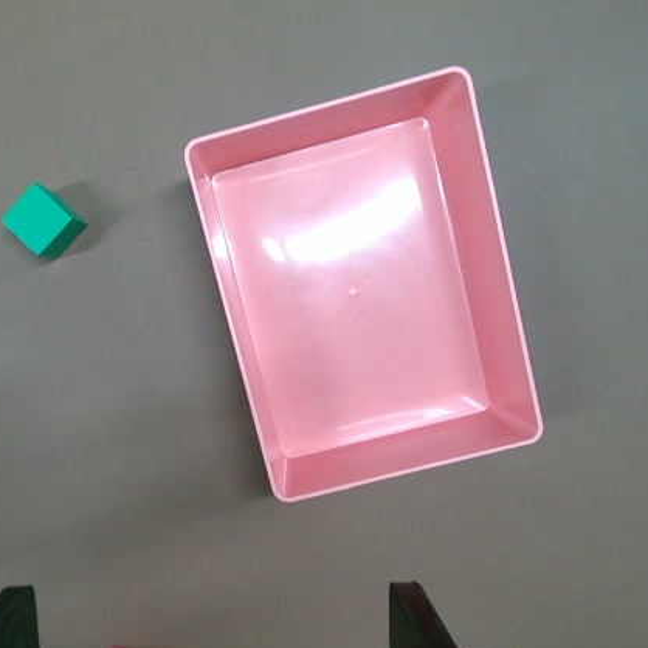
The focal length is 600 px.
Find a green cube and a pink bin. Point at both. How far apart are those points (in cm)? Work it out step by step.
Green cube: pixel (41, 217), depth ≈ 55.5 cm
Pink bin: pixel (351, 220), depth ≈ 58.6 cm
Gap across the image ≈ 29.3 cm
Depth gap = 58.6 - 55.5 = 3.1 cm
Distance = √(gap across the image² + depth gap²) = √(29.3² + 3.1²) = 29.5 cm
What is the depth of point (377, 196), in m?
0.582
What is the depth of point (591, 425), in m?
0.607
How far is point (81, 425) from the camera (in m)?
0.627
